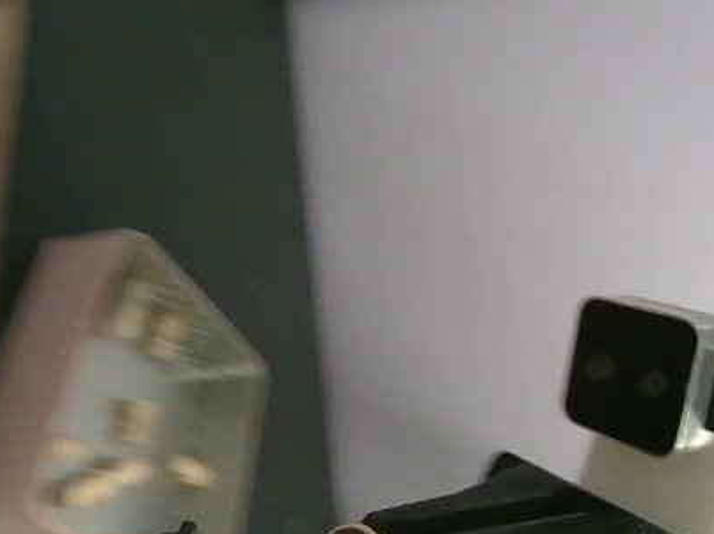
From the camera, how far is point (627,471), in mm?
199 mm
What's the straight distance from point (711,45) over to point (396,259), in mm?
414 mm
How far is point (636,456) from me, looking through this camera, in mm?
199 mm
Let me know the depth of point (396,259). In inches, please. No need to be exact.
32 in
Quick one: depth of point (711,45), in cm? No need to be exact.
74 cm
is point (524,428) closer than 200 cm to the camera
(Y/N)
Y
